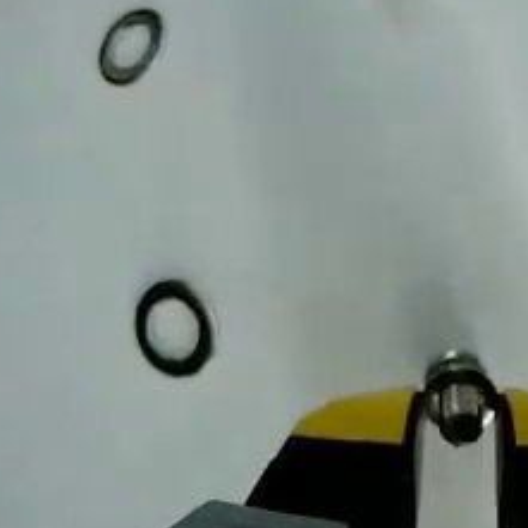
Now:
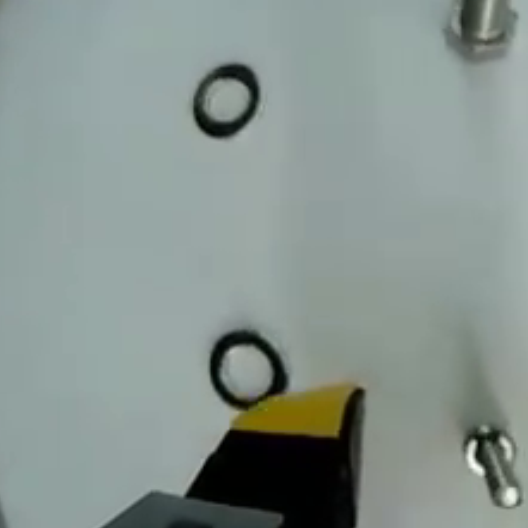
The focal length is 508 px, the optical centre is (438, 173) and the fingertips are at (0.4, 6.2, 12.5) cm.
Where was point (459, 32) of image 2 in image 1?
out of view
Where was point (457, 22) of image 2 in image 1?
out of view
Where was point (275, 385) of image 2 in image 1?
[202, 339]
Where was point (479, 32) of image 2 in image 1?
out of view
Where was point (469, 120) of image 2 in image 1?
[381, 11]
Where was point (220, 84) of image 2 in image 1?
[125, 32]
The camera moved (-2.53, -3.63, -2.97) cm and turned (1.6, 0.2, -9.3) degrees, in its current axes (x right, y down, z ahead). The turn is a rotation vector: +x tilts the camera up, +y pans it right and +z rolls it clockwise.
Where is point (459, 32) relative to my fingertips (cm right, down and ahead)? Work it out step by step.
Same point in image 1: out of view, so can't triangulate
Depth by eye ≈ 21.6 cm
Right of the camera ≈ 0.9 cm
Down from the camera ≈ -6.2 cm
Offset = (right, down, depth) - fingertips = (0.9, -6.2, 21.6) - (0.4, 6.2, 12.5) = (0.5, -12.4, 9.1) cm
Between the fingers? no
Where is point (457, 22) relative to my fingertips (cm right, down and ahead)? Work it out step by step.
Same point in image 1: out of view, so can't triangulate
Depth by eye ≈ 21.7 cm
Right of the camera ≈ 0.8 cm
Down from the camera ≈ -6.6 cm
Offset = (right, down, depth) - fingertips = (0.8, -6.6, 21.7) - (0.4, 6.2, 12.5) = (0.4, -12.8, 9.2) cm
Between the fingers? no
